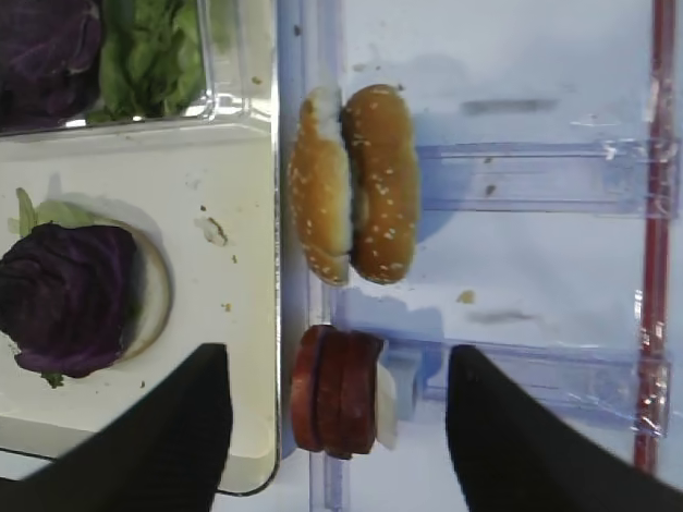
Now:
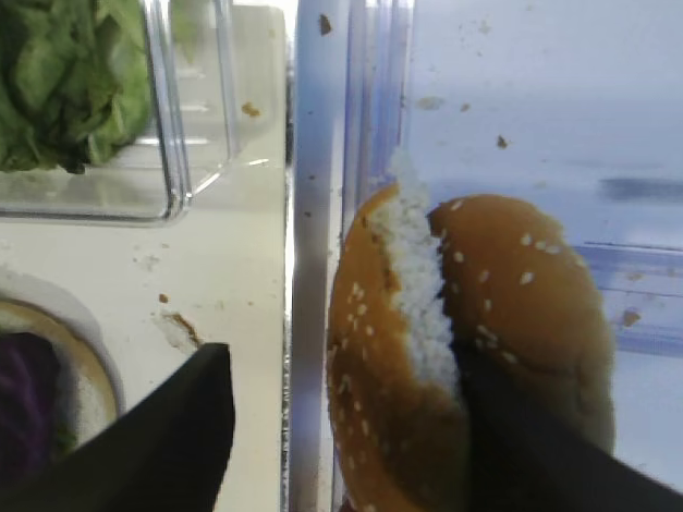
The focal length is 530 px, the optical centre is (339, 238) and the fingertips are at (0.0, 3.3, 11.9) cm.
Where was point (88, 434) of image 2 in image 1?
[150, 303]
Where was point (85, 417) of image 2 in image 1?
[149, 291]
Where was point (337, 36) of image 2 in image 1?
[304, 36]
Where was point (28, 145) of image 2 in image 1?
[131, 101]
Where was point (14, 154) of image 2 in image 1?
[123, 106]
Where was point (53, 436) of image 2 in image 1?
[128, 300]
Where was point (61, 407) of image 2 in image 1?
[134, 286]
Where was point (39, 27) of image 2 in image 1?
[141, 38]
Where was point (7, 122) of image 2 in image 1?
[120, 86]
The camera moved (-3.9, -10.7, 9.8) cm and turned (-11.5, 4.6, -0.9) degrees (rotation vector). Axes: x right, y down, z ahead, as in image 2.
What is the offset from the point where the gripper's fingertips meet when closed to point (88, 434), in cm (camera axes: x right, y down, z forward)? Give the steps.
In image 1: (150, 303)
Lens distortion: small
Corrected for the turn = (150, 303) rotated by (11.5, -4.6, 0.9) degrees = (101, 193)
Parallax in y = 193 − 434 = -241 px
Pixels from centre = 193 − 238 = -45 px
Depth = (focal length × move down − pixels from centre × move ahead) ÷ parallax = (530 × (-10.7) − (-45) × 9.8) ÷ (-241) = (-5671 − (-441)) ÷ (-241) = -5230 ÷ (-241) = 21.7 cm
Right of the camera ≈ -10.1 cm
Down from the camera ≈ 7.9 cm
From the fingertips = (right, down, depth) − fingertips = (-10.1, 7.9, 21.7) − (0.0, 3.3, 11.9) = (-10.1, 4.6, 9.8) cm
Between the fingers? no
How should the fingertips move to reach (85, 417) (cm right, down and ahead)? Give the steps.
In image 1: (149, 291)
Lens distortion: small
Corrected for the turn = (149, 291) rotated by (11.5, -4.6, 0.9) degrees = (99, 181)
Parallax in y = 181 − 417 = -236 px
Pixels from centre = 181 − 238 = -57 px
Depth = (focal length × move down − pixels from centre × move ahead) ÷ parallax = (530 × (-10.7) − (-57) × 9.8) ÷ (-236) = (-5671 − (-558.6)) ÷ (-236) = -5112.4 ÷ (-236) = 21.7 cm
Right of the camera ≈ -10.3 cm
Down from the camera ≈ 7.2 cm
From the fingertips = (right, down, depth) − fingertips = (-10.3, 7.2, 21.7) − (0.0, 3.3, 11.9) = (-10.3, 3.9, 9.8) cm
Between the fingers? no
